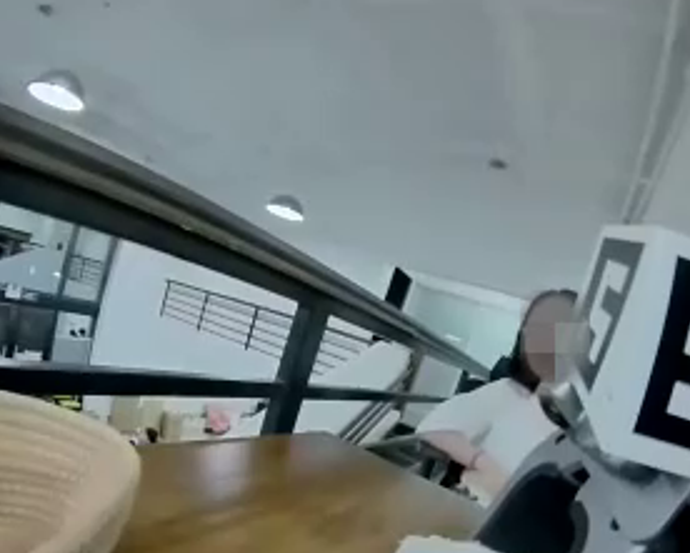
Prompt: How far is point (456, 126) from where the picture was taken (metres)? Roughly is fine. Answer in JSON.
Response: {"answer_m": 4.29}

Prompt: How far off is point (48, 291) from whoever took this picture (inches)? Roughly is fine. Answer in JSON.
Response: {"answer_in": 254}

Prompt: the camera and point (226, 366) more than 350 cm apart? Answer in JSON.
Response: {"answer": true}

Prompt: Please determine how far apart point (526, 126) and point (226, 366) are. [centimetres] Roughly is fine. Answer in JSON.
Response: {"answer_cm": 608}

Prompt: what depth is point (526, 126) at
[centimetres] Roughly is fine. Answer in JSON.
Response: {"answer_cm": 382}

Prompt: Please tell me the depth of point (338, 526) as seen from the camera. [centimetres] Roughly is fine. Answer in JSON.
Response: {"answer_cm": 31}

